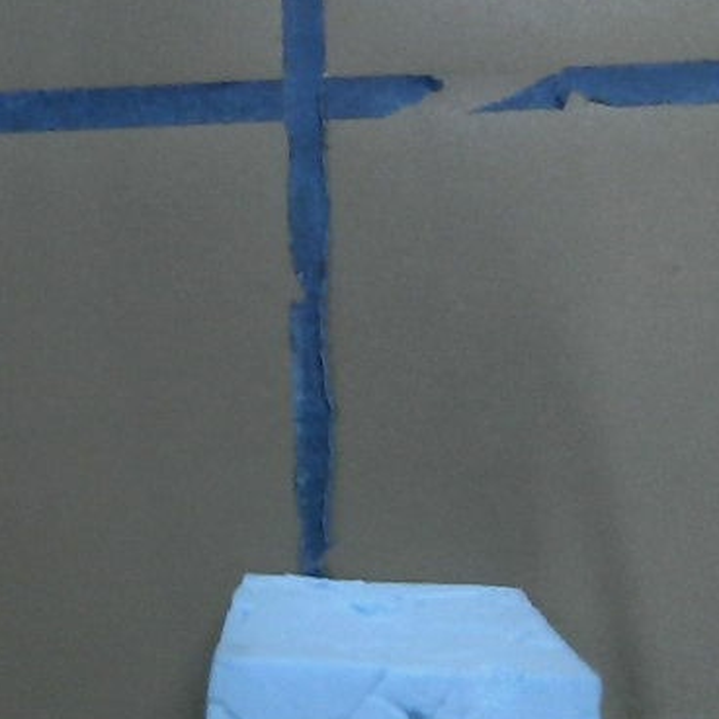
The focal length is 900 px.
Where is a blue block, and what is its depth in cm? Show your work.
Position in the image: (338, 675)
Endpoints: (211, 673), (592, 673)
Size in pixels = 592 − 211 = 381 px
Real size ≈ 5.8 cm
Distance = focal length × real size / size in pixels = 900 × 5.8 / 381 = 13.7 cm
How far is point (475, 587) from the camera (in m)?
0.198
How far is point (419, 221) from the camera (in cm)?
20.7
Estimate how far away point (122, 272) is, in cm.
20.9
